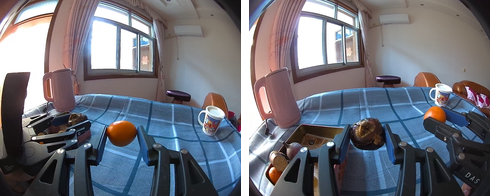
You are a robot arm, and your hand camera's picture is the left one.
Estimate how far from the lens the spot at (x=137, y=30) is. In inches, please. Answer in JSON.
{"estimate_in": 58.8}

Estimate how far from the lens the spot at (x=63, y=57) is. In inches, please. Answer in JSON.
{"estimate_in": 33.9}

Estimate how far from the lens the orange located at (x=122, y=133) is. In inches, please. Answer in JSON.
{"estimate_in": 4.1}

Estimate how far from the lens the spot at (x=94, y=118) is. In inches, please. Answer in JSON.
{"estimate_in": 15.0}

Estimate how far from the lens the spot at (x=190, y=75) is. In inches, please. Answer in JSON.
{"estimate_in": 69.7}

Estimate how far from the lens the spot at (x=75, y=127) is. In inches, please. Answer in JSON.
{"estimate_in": 5.2}

